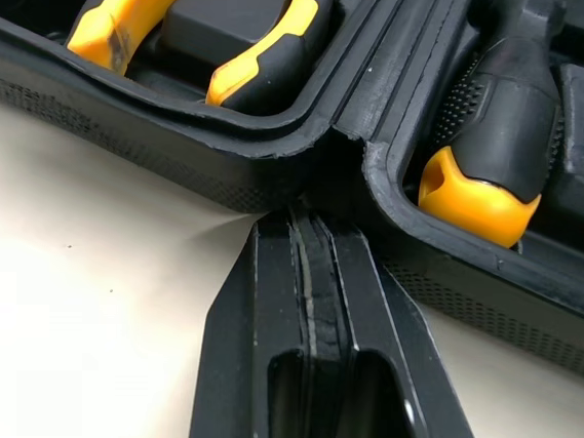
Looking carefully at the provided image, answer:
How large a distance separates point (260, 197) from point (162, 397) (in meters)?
0.046

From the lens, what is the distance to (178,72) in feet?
0.359

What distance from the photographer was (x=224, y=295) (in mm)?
63

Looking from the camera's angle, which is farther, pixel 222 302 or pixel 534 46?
pixel 534 46

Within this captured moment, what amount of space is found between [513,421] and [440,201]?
53 millimetres

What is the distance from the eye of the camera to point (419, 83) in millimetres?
83

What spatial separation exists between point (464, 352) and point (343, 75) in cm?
6.8

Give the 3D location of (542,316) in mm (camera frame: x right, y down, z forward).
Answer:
(42, 16, 68)

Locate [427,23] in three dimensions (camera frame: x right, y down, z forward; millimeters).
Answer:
(32, -46, 95)

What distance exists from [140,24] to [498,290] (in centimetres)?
10.0

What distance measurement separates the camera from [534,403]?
3.57 inches

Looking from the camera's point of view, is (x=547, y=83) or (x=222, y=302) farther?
(x=547, y=83)

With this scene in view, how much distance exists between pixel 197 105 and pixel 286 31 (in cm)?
3.2

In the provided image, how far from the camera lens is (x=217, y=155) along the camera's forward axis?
0.071 meters

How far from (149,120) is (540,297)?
2.81 inches

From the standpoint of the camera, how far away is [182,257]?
9.7 cm

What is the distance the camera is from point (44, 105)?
89 millimetres

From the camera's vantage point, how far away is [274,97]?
3.31 inches

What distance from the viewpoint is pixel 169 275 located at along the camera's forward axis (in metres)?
0.094

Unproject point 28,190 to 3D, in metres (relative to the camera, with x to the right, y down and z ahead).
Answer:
(-0.068, -0.007, 0.102)
